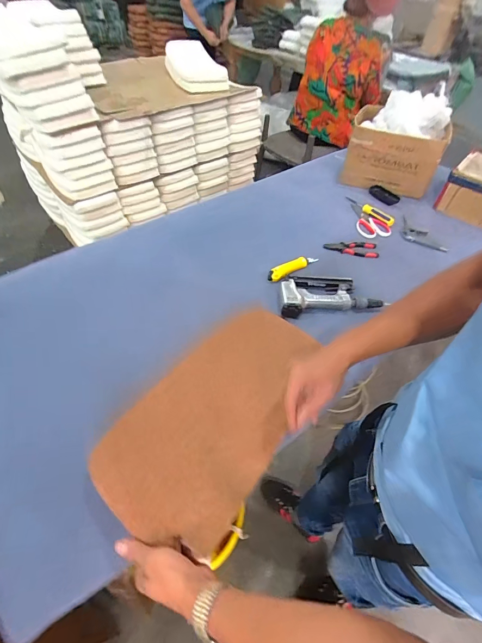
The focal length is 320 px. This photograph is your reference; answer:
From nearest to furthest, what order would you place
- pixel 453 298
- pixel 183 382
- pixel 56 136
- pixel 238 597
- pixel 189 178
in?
pixel 238 597 < pixel 453 298 < pixel 183 382 < pixel 56 136 < pixel 189 178

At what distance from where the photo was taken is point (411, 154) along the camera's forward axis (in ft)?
3.299

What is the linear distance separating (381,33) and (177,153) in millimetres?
1390

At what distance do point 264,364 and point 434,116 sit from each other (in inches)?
41.25

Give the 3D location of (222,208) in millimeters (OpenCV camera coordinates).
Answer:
(-61, -370, 1037)

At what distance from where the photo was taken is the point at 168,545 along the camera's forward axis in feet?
1.362

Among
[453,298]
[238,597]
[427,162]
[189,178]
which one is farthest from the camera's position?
[189,178]

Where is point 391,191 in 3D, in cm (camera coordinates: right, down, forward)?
(54.1, -46.6, 113.9)

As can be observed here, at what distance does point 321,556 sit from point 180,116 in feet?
6.101

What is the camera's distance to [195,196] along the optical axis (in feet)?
5.948

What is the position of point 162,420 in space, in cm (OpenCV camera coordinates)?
(-12.7, 16.2, 51.7)

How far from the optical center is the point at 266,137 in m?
2.150

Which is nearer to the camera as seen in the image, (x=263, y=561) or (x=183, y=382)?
(x=183, y=382)

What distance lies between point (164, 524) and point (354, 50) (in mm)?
2223

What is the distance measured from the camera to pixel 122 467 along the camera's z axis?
1.524ft

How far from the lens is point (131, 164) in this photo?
58.85 inches

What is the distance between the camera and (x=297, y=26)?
2132mm

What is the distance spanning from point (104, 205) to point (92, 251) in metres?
0.773

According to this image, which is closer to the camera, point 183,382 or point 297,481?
point 183,382

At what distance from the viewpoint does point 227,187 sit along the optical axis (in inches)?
75.70

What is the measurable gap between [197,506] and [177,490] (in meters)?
0.036

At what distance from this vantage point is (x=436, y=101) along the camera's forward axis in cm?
101.3

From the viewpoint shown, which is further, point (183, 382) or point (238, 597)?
point (183, 382)
